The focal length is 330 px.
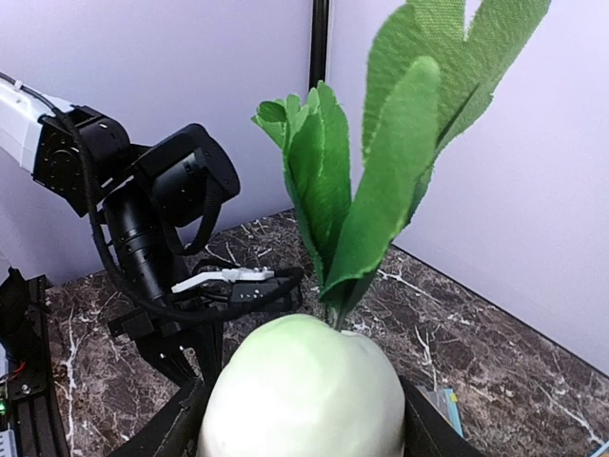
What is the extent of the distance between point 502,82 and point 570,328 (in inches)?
18.30

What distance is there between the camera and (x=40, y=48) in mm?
387

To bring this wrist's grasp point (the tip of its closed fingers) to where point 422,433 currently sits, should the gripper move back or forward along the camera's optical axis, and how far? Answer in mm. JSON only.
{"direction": "back", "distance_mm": 26}

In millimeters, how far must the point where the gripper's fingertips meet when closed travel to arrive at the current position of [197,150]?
190

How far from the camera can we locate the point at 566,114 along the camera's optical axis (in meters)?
0.374

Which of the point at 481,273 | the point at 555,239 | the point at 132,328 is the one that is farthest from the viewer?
the point at 481,273

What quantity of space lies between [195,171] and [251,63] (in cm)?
55.6

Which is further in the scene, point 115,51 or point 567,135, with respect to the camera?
point 115,51

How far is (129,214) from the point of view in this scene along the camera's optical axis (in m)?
0.246

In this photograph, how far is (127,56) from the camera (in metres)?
0.500

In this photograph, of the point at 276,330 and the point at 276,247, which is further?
the point at 276,247

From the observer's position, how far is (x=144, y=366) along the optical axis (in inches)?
15.91

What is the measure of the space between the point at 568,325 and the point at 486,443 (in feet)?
1.012

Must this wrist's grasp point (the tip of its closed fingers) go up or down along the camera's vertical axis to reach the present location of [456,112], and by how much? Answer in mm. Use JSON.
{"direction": "up", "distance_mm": 74}

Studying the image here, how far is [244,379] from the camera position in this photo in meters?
0.070

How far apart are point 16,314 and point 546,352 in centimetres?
83.9

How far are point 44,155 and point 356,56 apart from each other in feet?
2.265

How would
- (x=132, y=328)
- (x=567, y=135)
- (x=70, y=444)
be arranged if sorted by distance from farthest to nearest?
(x=567, y=135) → (x=70, y=444) → (x=132, y=328)

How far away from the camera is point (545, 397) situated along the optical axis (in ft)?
1.145

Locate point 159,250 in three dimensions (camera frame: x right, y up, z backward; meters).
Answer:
(-0.110, -0.017, -0.248)

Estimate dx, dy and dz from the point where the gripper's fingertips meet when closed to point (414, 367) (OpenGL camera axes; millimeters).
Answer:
(173, -150, -332)

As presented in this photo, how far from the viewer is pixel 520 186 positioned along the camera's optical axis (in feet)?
1.571

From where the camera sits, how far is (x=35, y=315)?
435 mm

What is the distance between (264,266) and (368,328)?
241 mm

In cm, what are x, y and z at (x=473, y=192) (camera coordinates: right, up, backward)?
(34.1, 7.0, -56.1)

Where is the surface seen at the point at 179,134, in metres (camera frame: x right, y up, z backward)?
(-0.087, 0.071, -0.227)

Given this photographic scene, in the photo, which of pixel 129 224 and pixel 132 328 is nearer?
pixel 132 328
